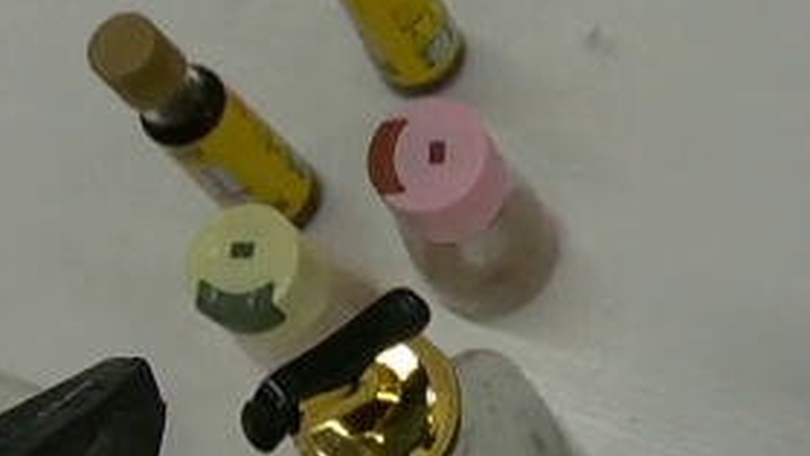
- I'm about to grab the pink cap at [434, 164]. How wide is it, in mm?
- 43 millimetres.
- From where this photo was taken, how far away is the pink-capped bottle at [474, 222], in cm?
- 42.9 centimetres.
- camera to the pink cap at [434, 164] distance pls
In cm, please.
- 41.9 centimetres.
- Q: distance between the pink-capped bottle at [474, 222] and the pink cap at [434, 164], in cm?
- 2.7 centimetres.
